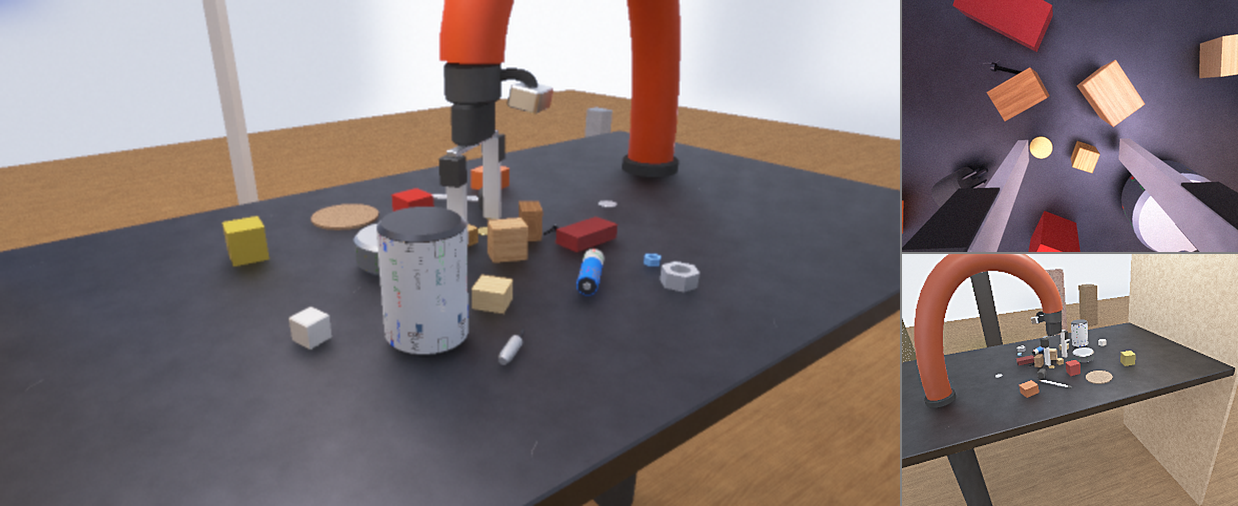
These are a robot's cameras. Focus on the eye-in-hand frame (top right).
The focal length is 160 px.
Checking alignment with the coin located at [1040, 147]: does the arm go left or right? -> Left.
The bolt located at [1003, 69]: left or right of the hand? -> Left.
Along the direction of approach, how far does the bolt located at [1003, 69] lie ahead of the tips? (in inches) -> About 0.4 in.
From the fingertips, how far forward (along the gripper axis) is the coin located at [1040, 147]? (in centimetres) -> About 1.2 cm.
